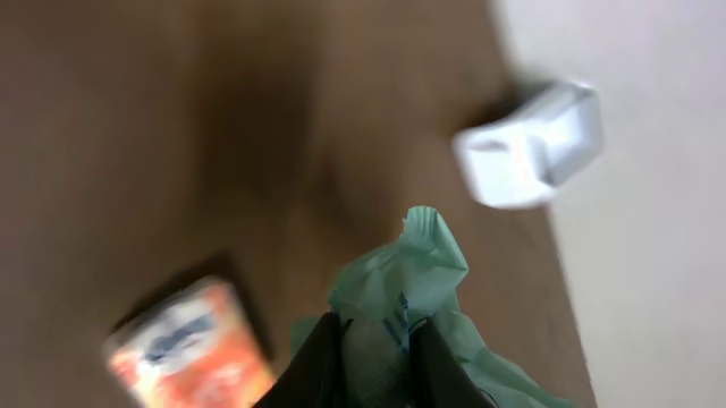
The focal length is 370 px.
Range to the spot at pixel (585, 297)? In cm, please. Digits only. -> 58.8
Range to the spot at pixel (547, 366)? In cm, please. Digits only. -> 56.3
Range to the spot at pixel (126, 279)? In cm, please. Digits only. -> 17.3
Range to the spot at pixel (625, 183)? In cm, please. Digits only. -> 44.0
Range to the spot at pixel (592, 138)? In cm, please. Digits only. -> 36.6
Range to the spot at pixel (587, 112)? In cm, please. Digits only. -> 35.5
